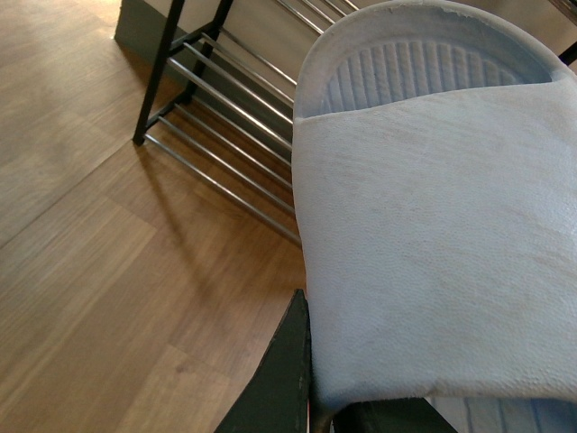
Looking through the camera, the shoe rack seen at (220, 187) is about 26.8 in away.
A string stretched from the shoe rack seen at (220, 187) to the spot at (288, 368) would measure 25.1 in.
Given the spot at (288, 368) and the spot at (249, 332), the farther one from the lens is the spot at (249, 332).
